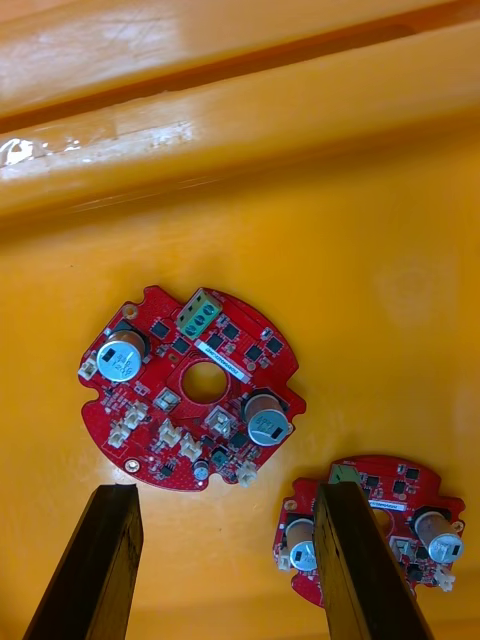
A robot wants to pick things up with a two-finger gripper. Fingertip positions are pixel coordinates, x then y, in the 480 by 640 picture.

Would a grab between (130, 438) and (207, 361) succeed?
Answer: No

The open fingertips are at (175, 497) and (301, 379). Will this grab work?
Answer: Yes

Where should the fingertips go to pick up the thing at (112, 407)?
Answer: [[152, 488], [301, 390]]

